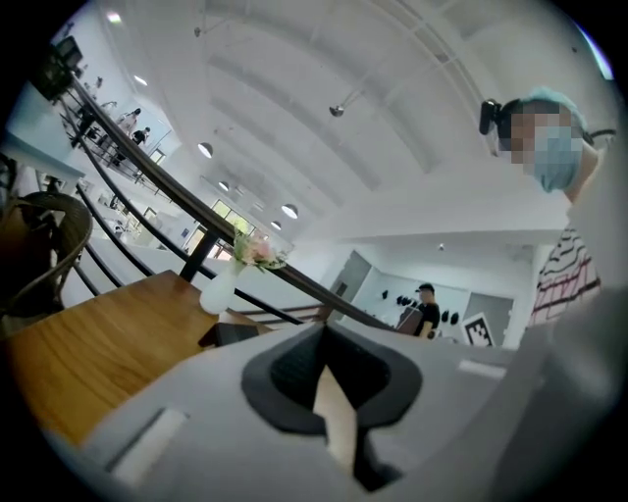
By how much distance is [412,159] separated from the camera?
2390mm

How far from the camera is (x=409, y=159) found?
2429 mm

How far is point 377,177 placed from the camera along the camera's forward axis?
3278 mm

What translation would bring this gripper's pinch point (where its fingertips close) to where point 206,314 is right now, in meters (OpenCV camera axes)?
(-0.392, 0.165, 0.307)

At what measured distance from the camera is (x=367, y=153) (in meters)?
2.871

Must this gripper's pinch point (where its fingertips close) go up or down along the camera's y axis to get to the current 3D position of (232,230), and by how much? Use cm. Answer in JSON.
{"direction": "up", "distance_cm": 14.7}

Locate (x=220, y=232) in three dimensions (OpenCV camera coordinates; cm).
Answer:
(-45.4, -8.4, 61.1)

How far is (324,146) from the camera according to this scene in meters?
3.283

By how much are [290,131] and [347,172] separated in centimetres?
189.6

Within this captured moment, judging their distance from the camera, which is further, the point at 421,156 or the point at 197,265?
the point at 421,156

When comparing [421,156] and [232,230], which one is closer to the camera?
[232,230]

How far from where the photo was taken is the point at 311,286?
792 mm

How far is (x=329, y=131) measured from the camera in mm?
2874

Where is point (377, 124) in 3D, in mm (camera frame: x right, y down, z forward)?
(1112, -2411, 2191)

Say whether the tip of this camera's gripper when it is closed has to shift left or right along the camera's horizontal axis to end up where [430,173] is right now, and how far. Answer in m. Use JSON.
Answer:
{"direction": "right", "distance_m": 2.212}

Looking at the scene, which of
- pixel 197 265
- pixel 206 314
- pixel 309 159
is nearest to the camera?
pixel 206 314

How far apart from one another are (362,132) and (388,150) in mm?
641

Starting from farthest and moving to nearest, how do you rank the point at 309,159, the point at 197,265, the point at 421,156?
the point at 309,159, the point at 421,156, the point at 197,265

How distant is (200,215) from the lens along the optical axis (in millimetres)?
567

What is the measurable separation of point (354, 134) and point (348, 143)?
27.4 cm

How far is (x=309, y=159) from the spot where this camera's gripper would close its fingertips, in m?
4.597

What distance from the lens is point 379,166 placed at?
2982 millimetres

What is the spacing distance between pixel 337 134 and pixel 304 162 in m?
1.413

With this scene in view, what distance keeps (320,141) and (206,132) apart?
4.120 meters

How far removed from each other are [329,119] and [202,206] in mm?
3437

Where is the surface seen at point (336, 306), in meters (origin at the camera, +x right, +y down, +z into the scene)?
(0.104, 0.329, 0.844)
